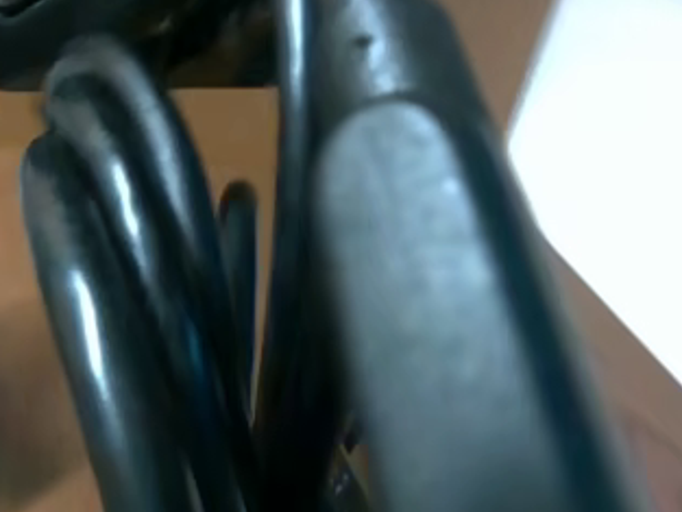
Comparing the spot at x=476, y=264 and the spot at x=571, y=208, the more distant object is the spot at x=571, y=208.
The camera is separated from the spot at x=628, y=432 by 29 inches.
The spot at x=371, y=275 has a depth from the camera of 2 inches.
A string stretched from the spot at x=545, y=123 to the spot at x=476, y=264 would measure 42 inches.
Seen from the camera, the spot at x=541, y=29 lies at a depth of 42 inches.
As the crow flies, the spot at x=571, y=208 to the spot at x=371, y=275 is 40 inches.
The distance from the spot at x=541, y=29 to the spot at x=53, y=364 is 33 inches.
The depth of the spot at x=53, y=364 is 24 inches.
